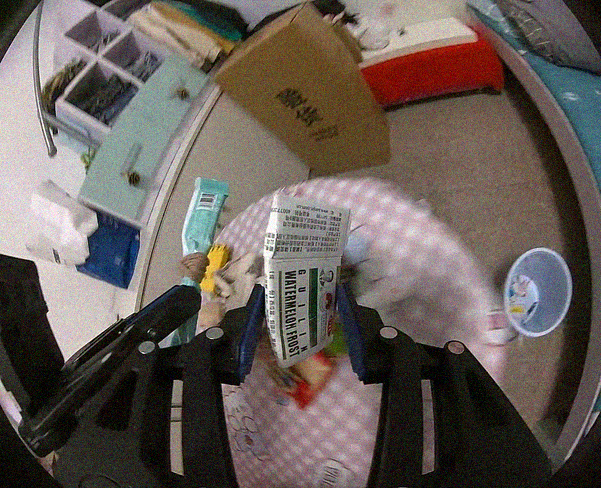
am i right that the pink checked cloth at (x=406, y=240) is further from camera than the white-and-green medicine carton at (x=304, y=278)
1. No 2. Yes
2. Yes
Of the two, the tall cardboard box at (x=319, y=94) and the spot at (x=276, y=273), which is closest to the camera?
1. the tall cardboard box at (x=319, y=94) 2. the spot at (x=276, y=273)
2. the spot at (x=276, y=273)
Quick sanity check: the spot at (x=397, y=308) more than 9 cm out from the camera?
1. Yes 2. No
1. Yes
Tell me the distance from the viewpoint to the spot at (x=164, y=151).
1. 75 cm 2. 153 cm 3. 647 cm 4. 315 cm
1. 75 cm
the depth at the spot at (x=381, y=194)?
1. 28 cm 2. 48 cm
1. 28 cm
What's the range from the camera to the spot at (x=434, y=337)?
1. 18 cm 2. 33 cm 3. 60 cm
1. 18 cm
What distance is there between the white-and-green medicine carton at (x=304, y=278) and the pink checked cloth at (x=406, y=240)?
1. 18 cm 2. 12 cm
1. 18 cm
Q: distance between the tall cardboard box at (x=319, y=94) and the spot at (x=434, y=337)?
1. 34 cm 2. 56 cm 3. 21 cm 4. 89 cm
4. 89 cm
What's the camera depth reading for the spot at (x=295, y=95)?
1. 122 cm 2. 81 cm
2. 81 cm
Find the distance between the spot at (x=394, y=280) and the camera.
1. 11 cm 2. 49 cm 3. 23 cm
3. 23 cm
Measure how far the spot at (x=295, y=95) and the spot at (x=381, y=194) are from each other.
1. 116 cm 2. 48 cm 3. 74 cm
3. 74 cm
